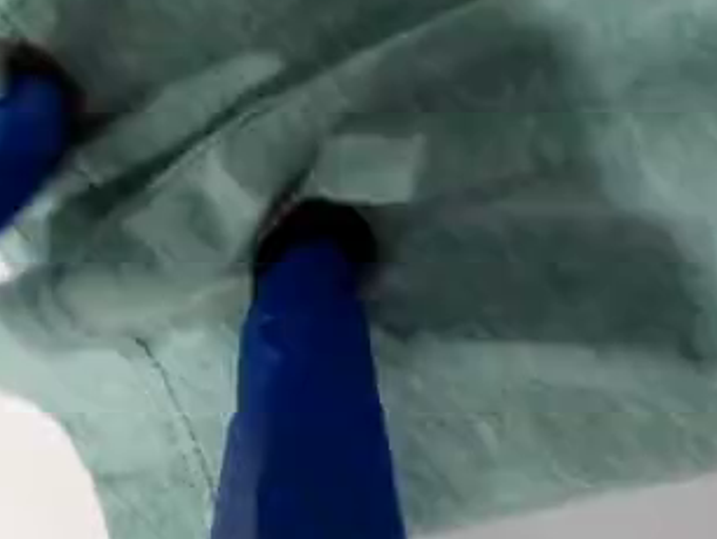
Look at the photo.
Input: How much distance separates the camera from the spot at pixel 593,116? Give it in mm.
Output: 148 millimeters
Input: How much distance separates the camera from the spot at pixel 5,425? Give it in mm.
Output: 237 millimeters
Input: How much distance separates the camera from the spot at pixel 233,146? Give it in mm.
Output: 162 millimeters
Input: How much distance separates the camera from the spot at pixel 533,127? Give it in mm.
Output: 149 millimeters
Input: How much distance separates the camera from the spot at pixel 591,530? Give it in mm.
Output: 192 millimeters
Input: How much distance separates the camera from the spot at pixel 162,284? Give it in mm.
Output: 185 millimeters
